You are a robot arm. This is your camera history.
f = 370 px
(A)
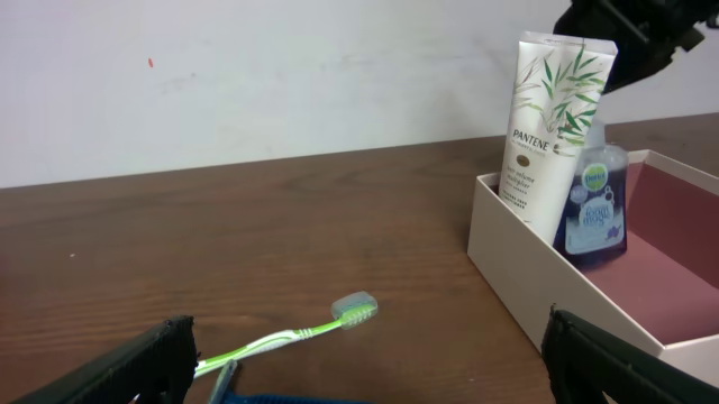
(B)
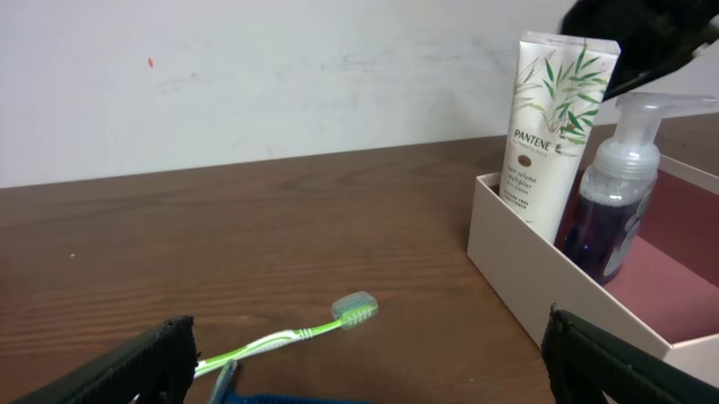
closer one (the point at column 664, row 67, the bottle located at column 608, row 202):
point at column 664, row 67
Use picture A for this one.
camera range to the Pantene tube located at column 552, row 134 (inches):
10.2
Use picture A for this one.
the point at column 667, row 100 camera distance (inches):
26.3
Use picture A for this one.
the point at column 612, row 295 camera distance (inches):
12.8
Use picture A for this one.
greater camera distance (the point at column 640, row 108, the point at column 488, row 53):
point at column 640, row 108
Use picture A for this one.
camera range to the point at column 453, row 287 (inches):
13.6
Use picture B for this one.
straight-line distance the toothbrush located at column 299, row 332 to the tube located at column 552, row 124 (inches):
9.9
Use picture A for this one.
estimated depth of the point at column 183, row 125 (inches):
22.3
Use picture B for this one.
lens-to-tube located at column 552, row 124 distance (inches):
10.1
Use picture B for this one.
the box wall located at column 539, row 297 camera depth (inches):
10.6
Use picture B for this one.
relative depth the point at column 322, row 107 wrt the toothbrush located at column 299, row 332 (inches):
11.2
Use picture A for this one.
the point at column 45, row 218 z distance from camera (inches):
19.2
